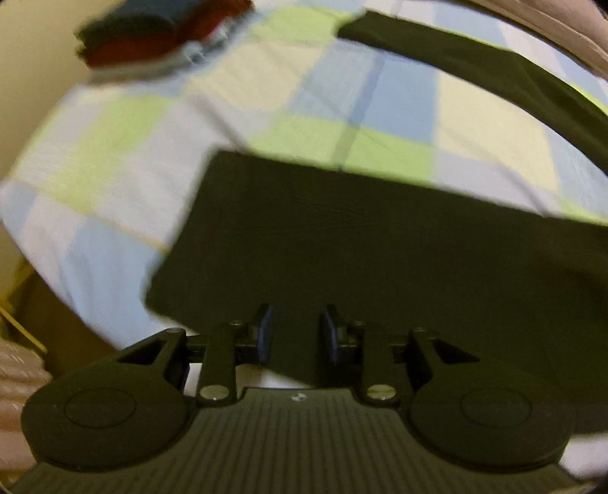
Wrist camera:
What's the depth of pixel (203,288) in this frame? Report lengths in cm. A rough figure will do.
I'd say 17cm.
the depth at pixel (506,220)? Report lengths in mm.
176mm or so.
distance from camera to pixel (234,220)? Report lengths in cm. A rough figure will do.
That's 19cm.
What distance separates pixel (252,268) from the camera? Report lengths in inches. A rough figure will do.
Somewhere near 7in.
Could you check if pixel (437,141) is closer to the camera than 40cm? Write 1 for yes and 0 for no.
1
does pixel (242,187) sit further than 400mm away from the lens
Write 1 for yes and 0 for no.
0
